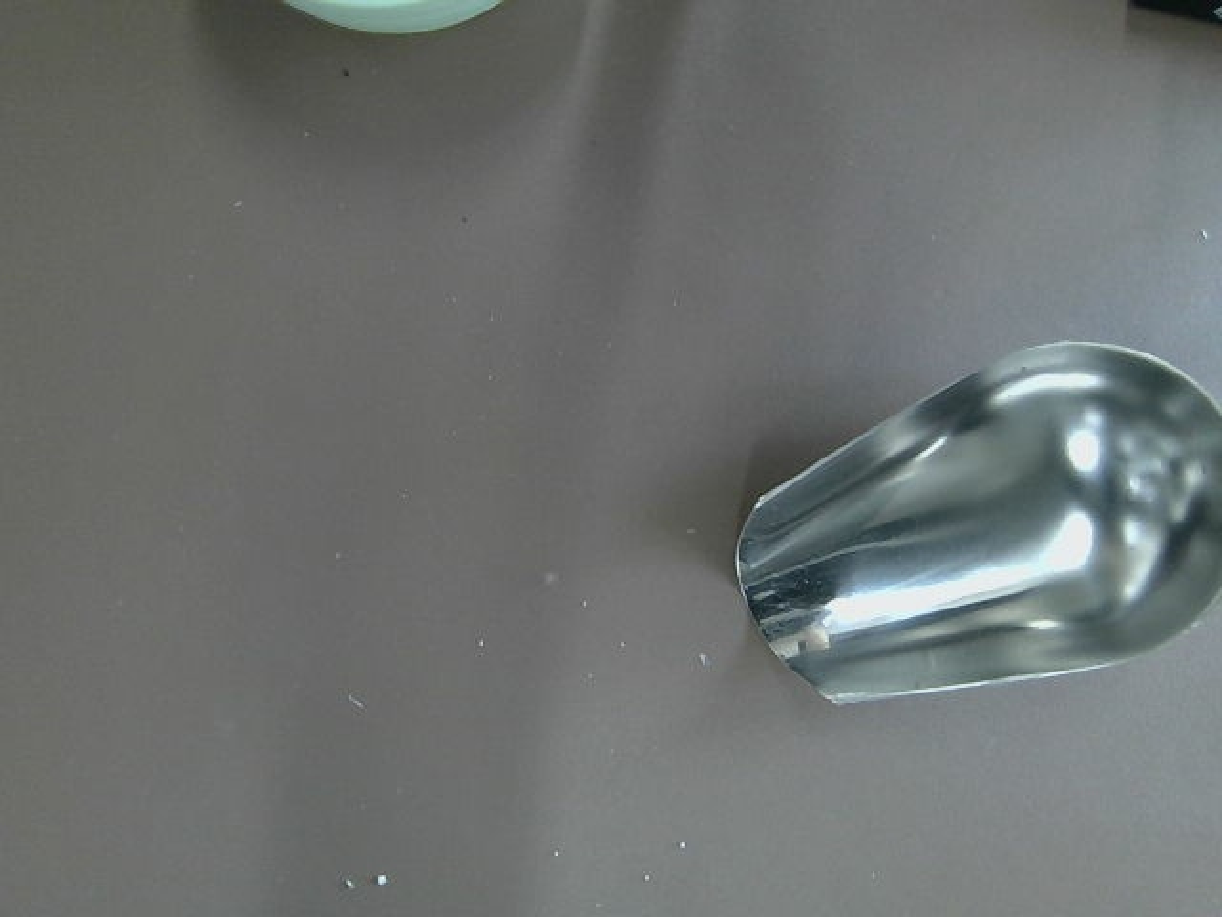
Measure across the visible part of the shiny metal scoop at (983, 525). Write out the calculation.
True span: about 9.5 cm
Edges: (963, 378), (1004, 681)
Apparent span = sqrt((1004 - 963)^2 + (681 - 378)^2) = 306 px
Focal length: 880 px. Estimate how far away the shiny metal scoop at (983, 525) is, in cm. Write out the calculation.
Depth = focal length * true span / apparent span = 880 * 9.5 / 306 = 27.3 cm
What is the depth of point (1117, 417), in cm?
26.6
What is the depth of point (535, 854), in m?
0.297
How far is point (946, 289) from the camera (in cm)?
30.1
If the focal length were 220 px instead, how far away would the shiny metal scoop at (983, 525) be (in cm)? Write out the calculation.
Depth = focal length * true span / apparent span = 220 * 9.5 / 306 = 6.8 cm
